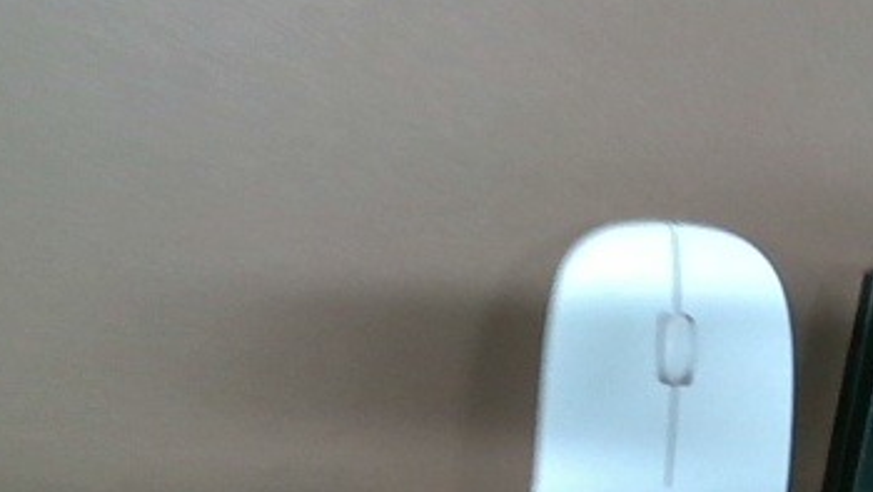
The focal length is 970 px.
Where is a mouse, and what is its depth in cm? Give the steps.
Pixel: (659, 485)
Endpoints: (536, 445), (790, 466)
Span in pixels = √((790 - 536)² + (466 - 445)²) = 255 px
Real span ≈ 5.9 cm
Depth = focal length × real span / span in pixels = 970 × 5.9 / 255 = 22.4 cm
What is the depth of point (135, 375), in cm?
22.5
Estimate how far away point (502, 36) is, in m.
0.226
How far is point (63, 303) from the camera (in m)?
0.222
